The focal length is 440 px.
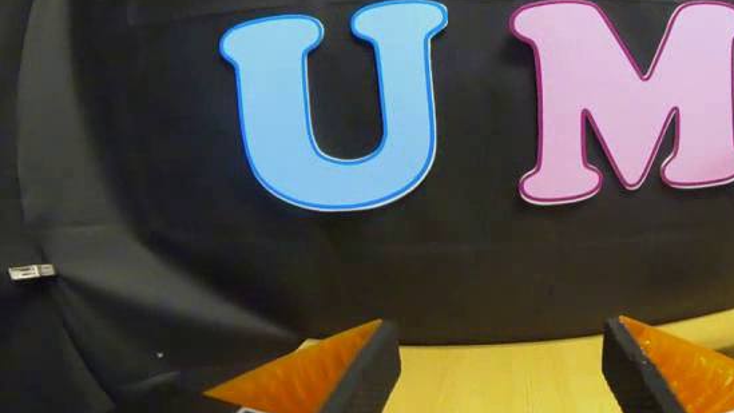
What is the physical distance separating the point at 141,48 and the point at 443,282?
0.69 meters

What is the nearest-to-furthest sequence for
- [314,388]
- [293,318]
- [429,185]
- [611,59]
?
[314,388] → [611,59] → [429,185] → [293,318]

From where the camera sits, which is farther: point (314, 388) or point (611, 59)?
point (611, 59)

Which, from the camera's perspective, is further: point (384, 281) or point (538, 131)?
point (384, 281)

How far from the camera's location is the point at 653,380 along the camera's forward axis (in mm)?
89

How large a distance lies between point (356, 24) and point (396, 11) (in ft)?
0.20

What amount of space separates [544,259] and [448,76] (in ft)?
1.09

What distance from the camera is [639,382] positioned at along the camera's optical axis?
0.310ft

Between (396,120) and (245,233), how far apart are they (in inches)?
13.24

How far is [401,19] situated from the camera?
530 millimetres

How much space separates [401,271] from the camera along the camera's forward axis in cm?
66.4

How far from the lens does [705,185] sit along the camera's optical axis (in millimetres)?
475

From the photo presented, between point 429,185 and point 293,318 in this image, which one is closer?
point 429,185

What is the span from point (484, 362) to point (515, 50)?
22.03 inches

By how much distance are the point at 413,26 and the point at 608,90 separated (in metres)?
0.29

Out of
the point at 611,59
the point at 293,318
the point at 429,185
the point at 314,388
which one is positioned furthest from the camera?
the point at 293,318

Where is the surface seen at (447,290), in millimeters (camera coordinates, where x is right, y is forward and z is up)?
(119, 655, -152)

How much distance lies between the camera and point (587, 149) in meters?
0.52

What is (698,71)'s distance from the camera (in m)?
0.43

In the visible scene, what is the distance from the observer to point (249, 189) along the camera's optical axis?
67.3 cm

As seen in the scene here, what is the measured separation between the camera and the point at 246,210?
0.69 m

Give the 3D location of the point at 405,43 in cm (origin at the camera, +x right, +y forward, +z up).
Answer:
(4.5, 54.0, 24.9)

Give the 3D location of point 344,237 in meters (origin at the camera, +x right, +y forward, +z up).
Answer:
(-0.037, 0.669, -0.055)
